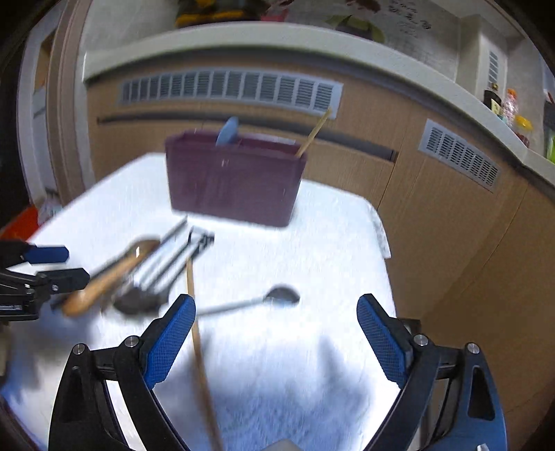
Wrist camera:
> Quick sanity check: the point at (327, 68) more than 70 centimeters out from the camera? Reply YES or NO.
NO
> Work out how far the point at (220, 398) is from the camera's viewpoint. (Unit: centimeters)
12 centimeters
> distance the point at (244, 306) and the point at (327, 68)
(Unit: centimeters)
42 centimeters
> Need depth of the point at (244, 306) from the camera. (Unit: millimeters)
190 millimeters
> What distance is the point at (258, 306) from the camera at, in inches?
8 inches
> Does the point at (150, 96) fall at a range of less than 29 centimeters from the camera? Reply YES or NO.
NO
